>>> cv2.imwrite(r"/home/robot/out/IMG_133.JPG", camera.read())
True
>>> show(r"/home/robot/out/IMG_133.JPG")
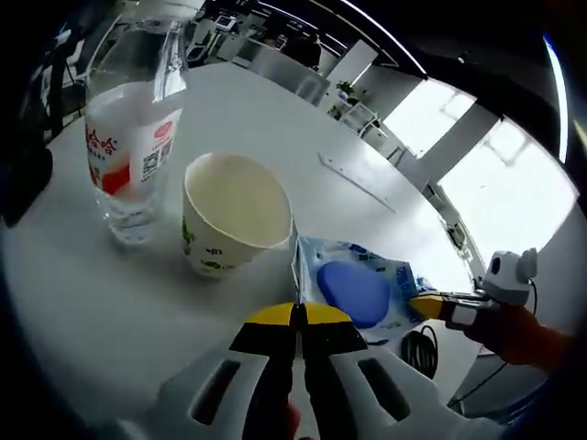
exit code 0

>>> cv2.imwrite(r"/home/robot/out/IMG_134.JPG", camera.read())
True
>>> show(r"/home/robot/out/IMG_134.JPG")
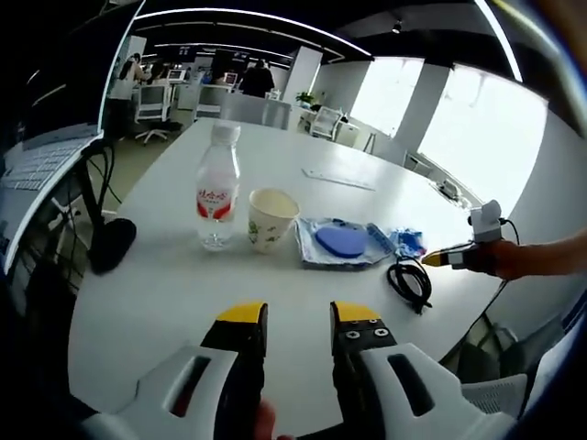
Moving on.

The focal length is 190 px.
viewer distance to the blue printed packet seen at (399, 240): 41.8cm.
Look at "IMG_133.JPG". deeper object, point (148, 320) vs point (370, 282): Point (370, 282).
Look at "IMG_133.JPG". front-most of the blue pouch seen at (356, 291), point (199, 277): Point (199, 277).
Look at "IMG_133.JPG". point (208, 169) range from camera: 11.2cm.
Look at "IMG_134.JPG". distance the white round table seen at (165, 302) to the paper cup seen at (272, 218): 17.4cm.
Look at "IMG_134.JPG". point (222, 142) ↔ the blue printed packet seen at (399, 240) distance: 41.9cm.
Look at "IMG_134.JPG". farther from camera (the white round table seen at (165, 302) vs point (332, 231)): Point (332, 231).
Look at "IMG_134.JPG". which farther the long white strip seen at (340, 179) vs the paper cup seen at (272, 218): The long white strip.
